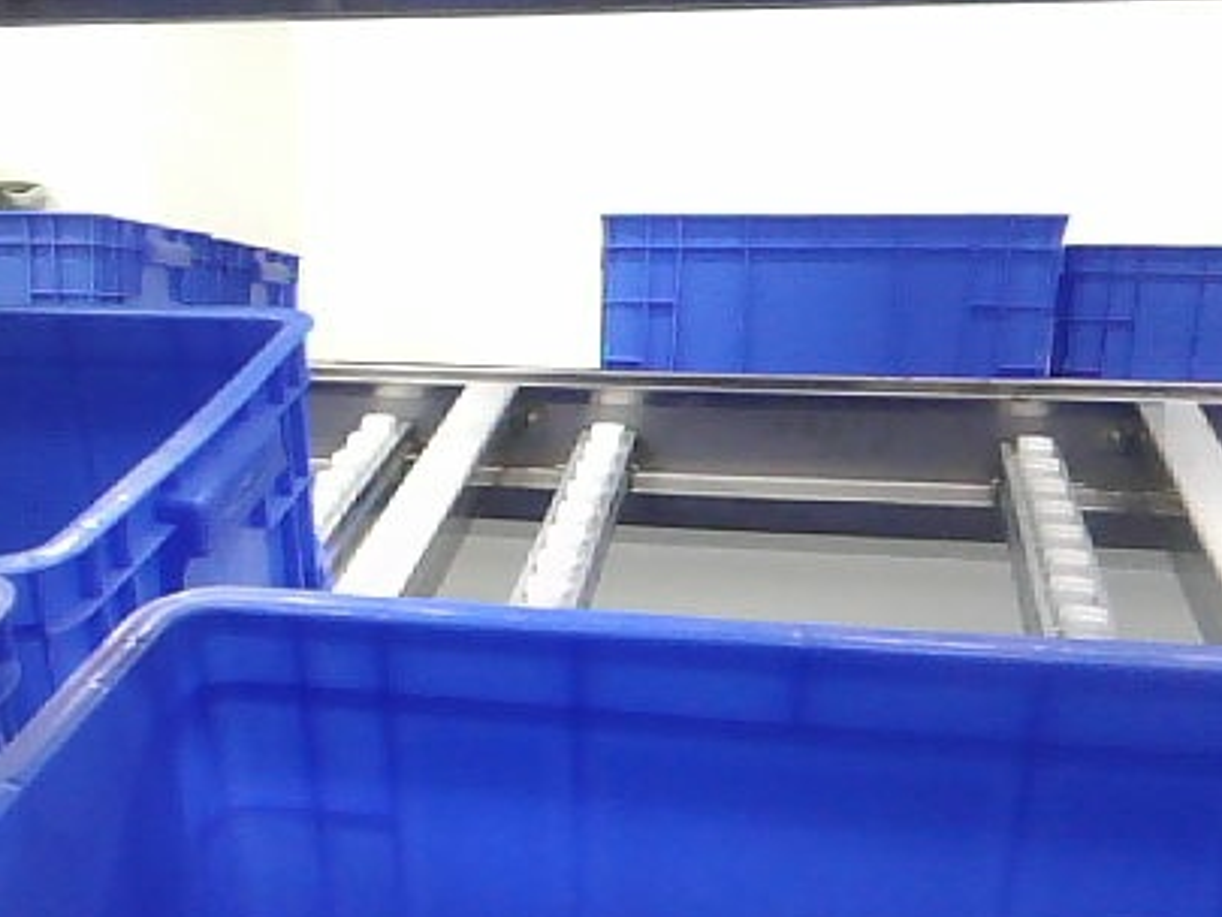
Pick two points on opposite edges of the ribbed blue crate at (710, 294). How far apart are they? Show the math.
Real span ≈ 42.9 cm
Opposite edges: (604, 295), (1054, 295)
Span in the image = 1054 - 604 = 450 px
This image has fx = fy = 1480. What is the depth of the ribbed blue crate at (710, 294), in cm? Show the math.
Distance from the camera = focal length · real span / span in the image = 1480 · 42.9 / 450 = 141.1 cm
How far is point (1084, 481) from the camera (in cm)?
108.4
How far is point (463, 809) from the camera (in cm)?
51.2
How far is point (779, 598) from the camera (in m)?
0.999
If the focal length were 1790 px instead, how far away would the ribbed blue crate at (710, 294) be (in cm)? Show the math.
Distance from the camera = focal length · real span / span in the image = 1790 · 42.9 / 450 = 170.6 cm
